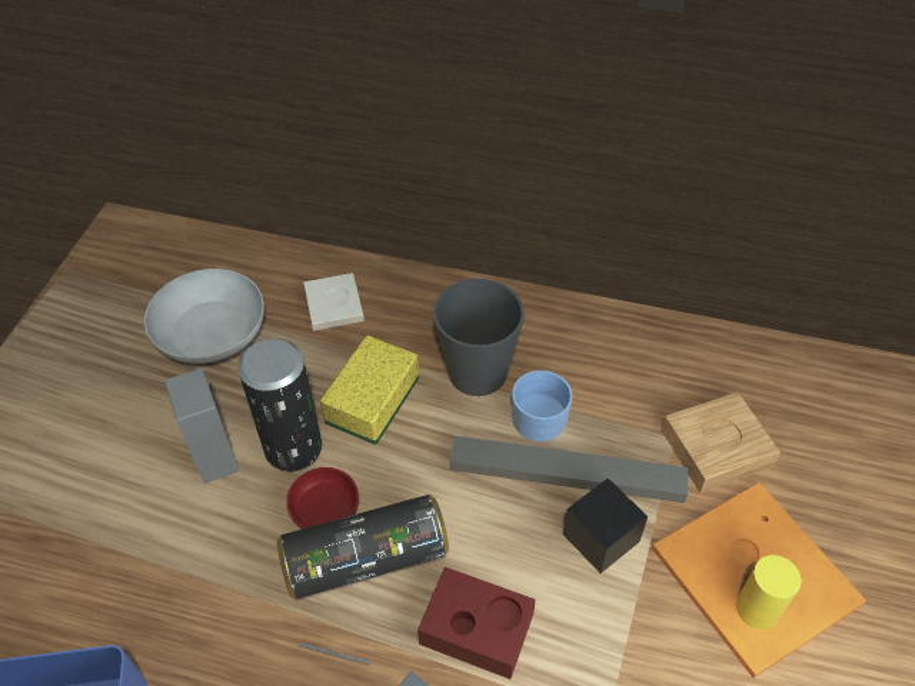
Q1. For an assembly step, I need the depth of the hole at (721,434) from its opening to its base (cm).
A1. around 0.4 centimeters

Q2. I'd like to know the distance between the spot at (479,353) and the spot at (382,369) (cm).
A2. around 10.0 centimeters

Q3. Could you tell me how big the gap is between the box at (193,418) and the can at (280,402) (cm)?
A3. around 2.6 centimeters

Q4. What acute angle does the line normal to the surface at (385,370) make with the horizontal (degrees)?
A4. around 90 deg

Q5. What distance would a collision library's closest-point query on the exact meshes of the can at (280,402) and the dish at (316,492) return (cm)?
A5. around 1.3 centimeters

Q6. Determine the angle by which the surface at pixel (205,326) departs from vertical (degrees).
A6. around 90 deg

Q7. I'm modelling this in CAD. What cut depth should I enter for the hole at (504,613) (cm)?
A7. around 0.7 centimeters

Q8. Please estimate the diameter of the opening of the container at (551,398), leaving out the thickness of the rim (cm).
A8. around 5.1 centimeters

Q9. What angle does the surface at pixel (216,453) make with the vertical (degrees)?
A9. around 0 deg

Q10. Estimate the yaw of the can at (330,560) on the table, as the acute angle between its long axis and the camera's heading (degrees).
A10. around 73 deg

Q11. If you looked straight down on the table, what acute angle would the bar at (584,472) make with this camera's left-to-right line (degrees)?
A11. around 9 deg

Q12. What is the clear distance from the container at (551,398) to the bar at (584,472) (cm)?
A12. around 1.5 centimeters

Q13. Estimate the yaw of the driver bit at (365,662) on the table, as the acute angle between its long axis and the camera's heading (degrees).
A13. around 75 deg

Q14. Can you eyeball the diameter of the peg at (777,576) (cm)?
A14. around 3.5 centimeters

